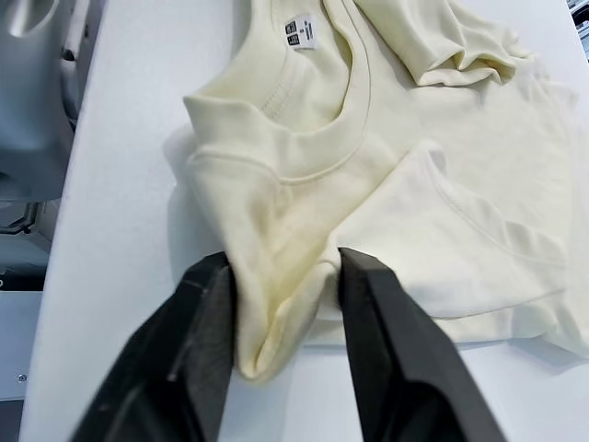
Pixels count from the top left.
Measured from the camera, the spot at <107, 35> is 9.6 centimetres away.
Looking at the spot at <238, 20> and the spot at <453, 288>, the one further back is the spot at <453, 288>.
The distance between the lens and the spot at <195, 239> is 8.8 centimetres.
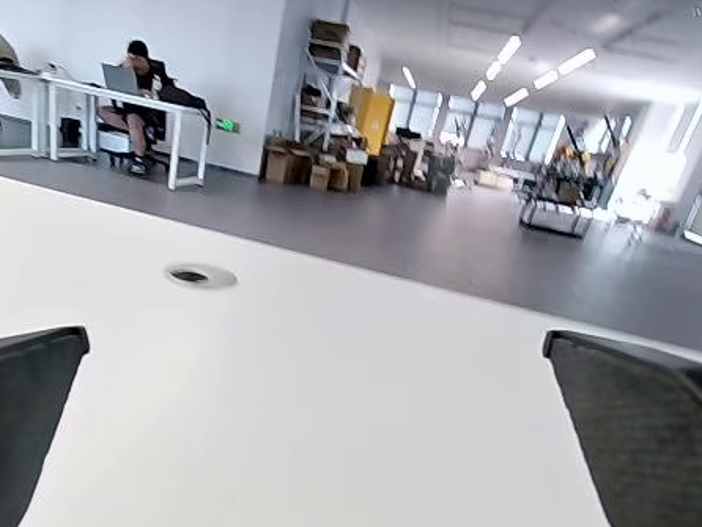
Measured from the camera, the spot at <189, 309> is 33.0 centimetres away.
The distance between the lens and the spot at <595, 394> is 8.3 centimetres.
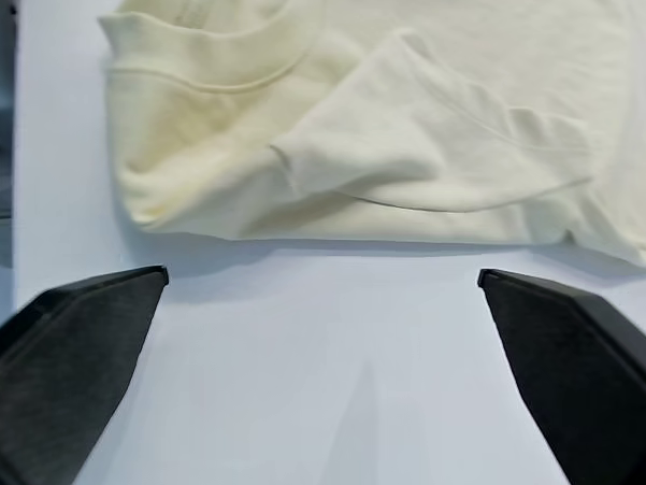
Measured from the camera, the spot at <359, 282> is 15.0 centimetres away.
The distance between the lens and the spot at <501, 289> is 8.6 centimetres.
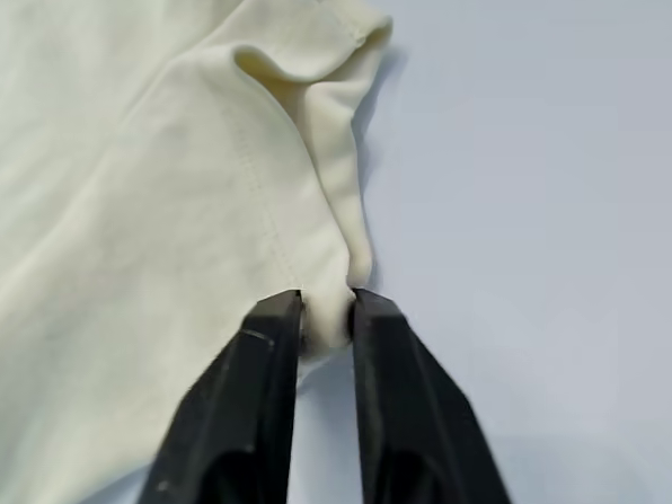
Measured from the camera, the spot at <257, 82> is 10.2 centimetres away.
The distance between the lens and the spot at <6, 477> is 8.4 centimetres.
